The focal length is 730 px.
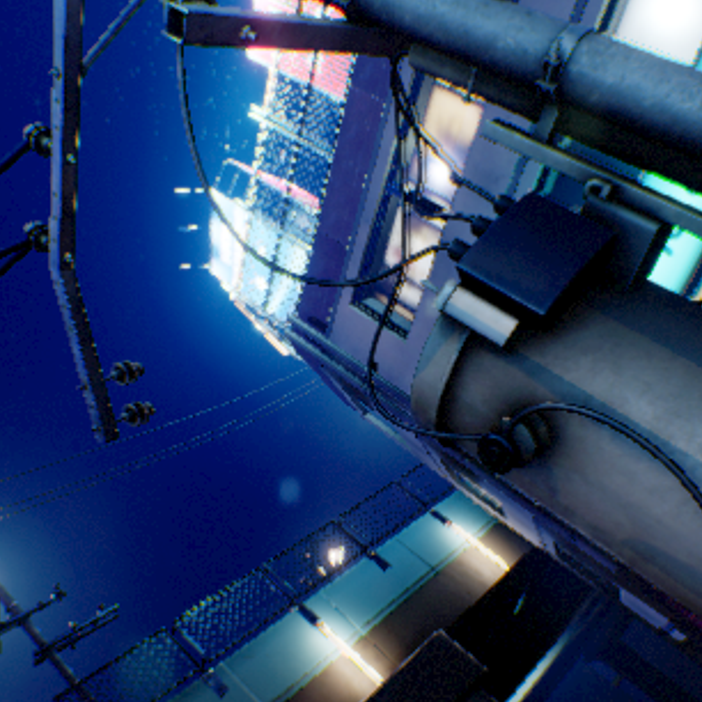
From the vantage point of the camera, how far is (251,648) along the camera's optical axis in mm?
14678

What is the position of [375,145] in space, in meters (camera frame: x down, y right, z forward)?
(-3.95, 0.50, 14.44)

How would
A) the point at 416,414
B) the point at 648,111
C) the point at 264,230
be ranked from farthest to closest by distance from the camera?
the point at 264,230 → the point at 416,414 → the point at 648,111

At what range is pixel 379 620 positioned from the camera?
52.6 ft

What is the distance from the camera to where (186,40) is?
6.84 feet

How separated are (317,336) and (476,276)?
1434cm

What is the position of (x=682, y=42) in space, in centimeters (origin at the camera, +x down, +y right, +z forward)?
(-458, 498, 1105)

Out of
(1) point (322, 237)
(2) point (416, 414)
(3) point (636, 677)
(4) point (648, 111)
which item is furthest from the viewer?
(3) point (636, 677)

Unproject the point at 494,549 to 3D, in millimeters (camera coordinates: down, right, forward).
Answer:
(5209, 3776, 18802)

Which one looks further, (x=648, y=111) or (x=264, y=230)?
(x=264, y=230)

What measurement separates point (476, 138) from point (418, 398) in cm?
1149

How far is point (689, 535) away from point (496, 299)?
812mm

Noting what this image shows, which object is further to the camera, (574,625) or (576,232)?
(574,625)

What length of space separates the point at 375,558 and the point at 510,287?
16309 mm

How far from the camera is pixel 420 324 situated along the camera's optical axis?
14818 mm

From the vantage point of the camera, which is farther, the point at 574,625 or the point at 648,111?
the point at 574,625

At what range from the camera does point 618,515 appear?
2.00 meters

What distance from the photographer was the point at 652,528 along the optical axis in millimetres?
1940

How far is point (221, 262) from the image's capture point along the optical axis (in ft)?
68.6

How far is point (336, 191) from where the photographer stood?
15421 millimetres

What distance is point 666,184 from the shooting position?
1100 centimetres

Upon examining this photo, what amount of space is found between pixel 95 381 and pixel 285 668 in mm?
12001

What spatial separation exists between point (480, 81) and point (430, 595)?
1604 centimetres
